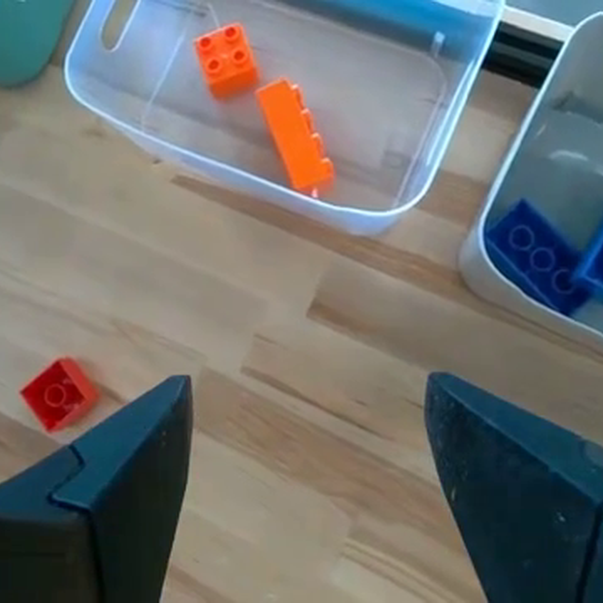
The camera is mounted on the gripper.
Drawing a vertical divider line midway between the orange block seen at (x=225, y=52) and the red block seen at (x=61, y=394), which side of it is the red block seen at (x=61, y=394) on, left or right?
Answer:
left
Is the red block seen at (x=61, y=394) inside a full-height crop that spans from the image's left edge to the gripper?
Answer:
yes
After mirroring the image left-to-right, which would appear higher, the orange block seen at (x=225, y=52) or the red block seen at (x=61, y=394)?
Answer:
the orange block
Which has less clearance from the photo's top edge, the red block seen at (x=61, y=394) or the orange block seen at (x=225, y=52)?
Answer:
the orange block
